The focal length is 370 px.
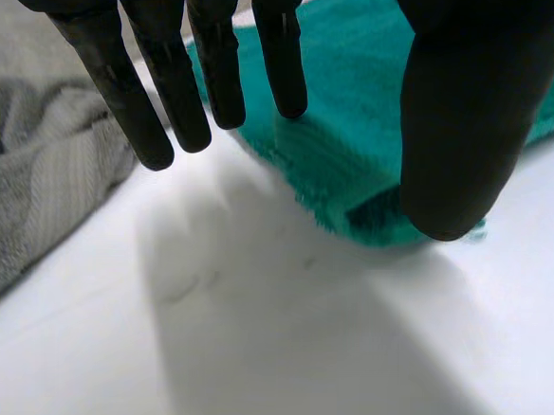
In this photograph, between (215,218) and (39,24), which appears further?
(39,24)

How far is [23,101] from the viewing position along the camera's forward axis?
28.8 cm

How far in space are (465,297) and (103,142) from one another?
0.754 ft

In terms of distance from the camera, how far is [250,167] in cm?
21.1

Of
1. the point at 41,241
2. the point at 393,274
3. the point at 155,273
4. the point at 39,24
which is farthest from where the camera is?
the point at 39,24

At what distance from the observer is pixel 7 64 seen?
56.0 cm

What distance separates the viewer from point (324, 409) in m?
0.10

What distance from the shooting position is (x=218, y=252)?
164 mm

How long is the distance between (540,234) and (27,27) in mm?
683

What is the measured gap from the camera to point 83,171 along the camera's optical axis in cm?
23.5

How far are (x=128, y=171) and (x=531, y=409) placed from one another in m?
0.24

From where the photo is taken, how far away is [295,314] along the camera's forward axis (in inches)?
5.07

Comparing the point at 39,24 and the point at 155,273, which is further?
the point at 39,24

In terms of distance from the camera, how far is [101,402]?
0.427 ft

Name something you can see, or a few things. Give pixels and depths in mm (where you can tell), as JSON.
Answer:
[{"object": "grey cloth", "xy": [31, 190], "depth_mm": 221}, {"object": "towel", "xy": [354, 162]}]

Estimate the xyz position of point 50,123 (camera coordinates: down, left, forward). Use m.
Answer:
(-0.063, 0.170, 0.278)

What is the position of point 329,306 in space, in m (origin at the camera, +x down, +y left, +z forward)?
(0.034, -0.018, 0.127)

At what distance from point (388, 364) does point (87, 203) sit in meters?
0.20
